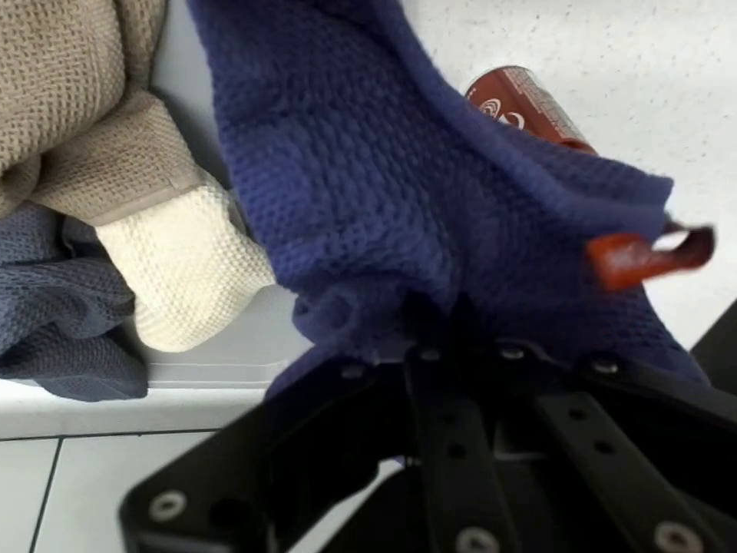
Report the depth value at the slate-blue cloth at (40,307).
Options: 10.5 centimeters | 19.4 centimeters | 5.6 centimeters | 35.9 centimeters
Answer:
35.9 centimeters
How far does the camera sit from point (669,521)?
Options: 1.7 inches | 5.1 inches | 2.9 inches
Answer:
2.9 inches
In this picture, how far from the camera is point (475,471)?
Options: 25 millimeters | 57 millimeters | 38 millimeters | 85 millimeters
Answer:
85 millimeters
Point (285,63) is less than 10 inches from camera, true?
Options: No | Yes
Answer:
Yes
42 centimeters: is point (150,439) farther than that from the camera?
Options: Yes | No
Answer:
Yes
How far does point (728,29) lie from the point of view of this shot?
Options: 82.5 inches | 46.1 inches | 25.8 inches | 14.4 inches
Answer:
14.4 inches
